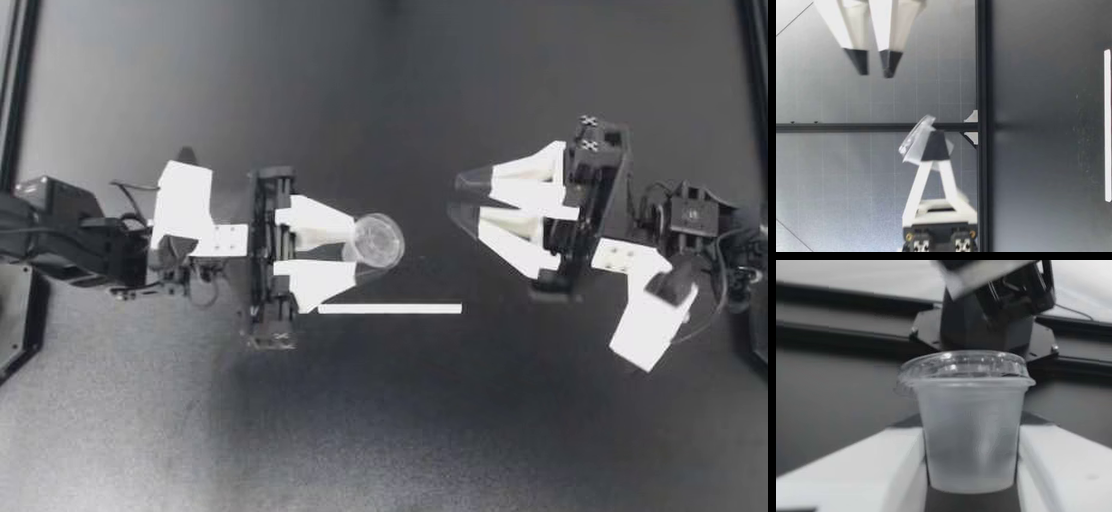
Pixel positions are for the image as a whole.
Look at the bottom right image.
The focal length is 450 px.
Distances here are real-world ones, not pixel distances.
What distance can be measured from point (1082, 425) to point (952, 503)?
0.619 feet

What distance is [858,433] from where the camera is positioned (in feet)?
1.393

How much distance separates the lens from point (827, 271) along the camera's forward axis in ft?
2.798

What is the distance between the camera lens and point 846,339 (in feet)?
1.926

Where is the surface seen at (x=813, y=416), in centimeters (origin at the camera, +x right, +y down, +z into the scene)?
(-12.5, 3.0, 44.4)

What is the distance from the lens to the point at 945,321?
22.84 inches

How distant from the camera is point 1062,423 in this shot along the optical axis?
1.532ft

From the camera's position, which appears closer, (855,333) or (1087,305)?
(855,333)

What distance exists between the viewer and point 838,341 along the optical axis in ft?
1.932

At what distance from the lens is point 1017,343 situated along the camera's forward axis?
57.5 cm

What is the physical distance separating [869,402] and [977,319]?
0.552ft

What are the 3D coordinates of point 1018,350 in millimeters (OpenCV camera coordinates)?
(96, -46, 574)

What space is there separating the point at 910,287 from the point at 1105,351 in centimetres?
41.4

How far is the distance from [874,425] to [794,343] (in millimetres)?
215

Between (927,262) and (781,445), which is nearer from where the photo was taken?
(781,445)

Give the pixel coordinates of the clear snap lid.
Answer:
[965, 366]

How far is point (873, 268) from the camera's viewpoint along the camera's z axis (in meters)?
0.867

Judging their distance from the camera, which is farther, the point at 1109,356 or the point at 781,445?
the point at 1109,356
